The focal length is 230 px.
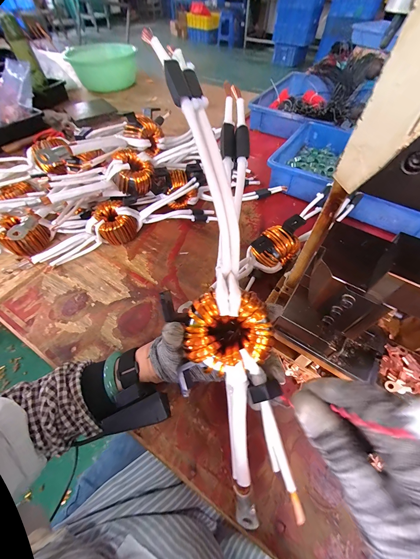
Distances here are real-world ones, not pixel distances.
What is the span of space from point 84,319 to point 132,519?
295 mm

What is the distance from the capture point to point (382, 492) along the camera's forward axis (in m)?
0.112

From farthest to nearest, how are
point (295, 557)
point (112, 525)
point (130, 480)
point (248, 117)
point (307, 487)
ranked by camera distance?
1. point (248, 117)
2. point (130, 480)
3. point (112, 525)
4. point (307, 487)
5. point (295, 557)

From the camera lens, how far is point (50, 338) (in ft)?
1.229

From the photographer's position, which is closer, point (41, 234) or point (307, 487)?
point (307, 487)

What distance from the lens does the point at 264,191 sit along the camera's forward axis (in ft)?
1.904

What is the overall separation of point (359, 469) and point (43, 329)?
445mm

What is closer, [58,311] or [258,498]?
[258,498]

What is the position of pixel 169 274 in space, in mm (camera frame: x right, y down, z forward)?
(-79, -10, 442)

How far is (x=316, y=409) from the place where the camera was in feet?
0.472

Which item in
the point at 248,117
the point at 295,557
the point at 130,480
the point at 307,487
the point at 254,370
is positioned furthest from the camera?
the point at 248,117

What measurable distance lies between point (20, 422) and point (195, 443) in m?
0.201

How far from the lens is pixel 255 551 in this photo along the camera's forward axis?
0.360m

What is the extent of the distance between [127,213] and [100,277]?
0.449ft

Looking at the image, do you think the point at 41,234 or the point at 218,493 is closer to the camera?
the point at 218,493

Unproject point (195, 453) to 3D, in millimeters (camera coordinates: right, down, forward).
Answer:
(-18, 218, 284)

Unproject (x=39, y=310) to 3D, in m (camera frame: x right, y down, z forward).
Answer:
(-0.302, 0.054, 0.402)

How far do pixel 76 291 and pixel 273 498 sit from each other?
429mm

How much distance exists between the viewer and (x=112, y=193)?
47.1cm

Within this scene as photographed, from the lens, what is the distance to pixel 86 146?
1.319ft

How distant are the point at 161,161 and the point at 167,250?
0.190 meters

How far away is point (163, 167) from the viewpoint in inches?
19.08

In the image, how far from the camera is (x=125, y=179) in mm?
428
